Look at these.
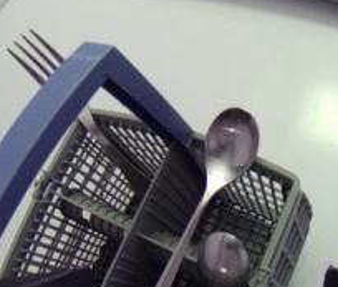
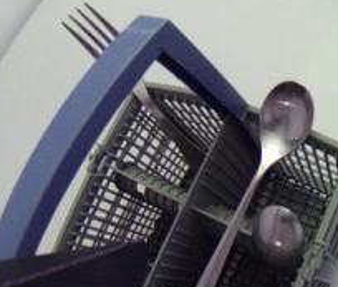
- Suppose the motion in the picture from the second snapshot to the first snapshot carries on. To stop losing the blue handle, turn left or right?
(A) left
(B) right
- (A)
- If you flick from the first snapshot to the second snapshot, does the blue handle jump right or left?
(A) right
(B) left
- (A)
